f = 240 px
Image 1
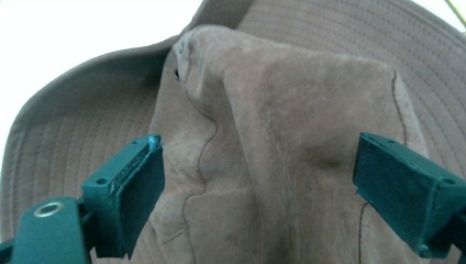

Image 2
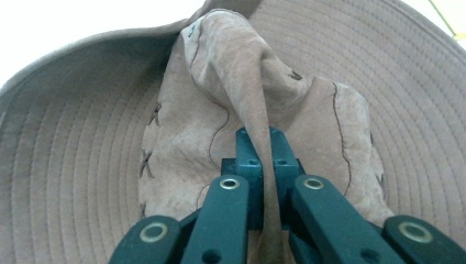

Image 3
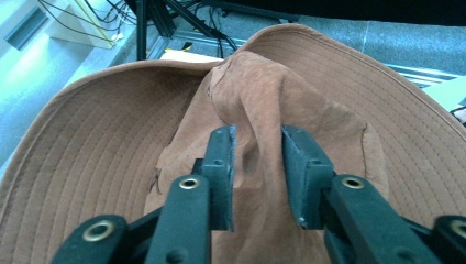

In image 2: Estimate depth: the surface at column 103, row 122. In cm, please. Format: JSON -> {"result_cm": 17.4}
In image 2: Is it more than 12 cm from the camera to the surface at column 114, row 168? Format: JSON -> {"result": true}
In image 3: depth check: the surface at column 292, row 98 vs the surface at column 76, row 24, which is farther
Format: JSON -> {"result": "surface at column 76, row 24"}
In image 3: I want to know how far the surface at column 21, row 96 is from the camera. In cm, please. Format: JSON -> {"result_cm": 140.3}
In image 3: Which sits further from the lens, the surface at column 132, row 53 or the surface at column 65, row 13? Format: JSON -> {"result": "surface at column 132, row 53"}
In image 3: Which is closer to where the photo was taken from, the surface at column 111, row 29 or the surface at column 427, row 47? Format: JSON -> {"result": "surface at column 427, row 47"}
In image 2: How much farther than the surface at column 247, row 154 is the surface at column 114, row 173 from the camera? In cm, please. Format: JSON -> {"result_cm": 8.6}
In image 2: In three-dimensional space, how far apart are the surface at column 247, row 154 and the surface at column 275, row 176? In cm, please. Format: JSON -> {"result_cm": 1.3}
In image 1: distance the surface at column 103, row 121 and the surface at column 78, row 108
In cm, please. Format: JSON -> {"result_cm": 2.0}
